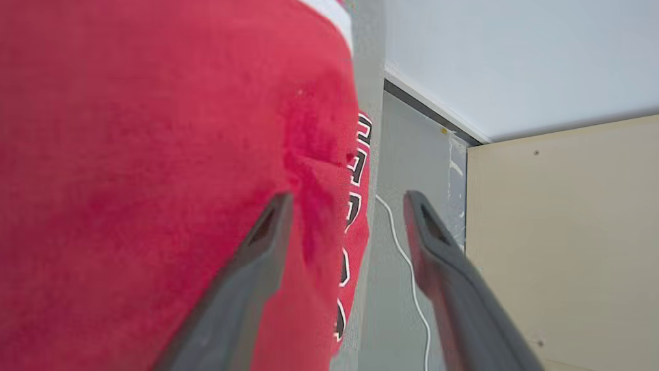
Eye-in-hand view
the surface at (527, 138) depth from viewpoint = 921 millimetres
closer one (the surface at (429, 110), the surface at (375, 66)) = the surface at (375, 66)
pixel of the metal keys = not in the image
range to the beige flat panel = 703 millimetres
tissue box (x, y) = can't see any tissue box
